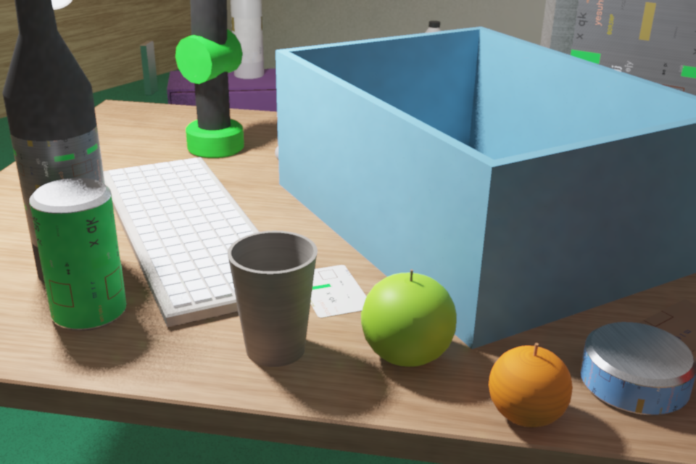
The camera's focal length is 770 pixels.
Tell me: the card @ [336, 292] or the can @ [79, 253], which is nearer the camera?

can

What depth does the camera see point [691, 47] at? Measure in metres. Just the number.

0.849

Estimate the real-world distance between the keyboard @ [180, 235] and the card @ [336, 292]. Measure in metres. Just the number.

0.186

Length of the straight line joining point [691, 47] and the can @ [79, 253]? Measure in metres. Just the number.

0.671

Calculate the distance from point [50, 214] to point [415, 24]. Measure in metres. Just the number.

3.024

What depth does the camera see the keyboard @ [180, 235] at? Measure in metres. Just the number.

0.816

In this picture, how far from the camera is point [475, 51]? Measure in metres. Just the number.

1.033

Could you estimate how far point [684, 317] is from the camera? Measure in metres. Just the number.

0.719

